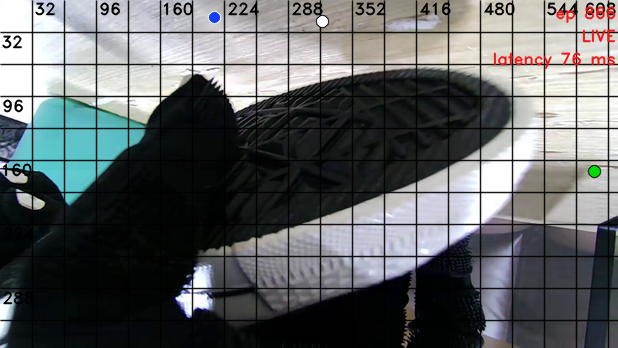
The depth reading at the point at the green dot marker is 156 mm.
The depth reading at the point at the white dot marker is 103 mm.
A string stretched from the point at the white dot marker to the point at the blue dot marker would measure 50 mm.
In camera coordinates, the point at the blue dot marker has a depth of 117 mm.
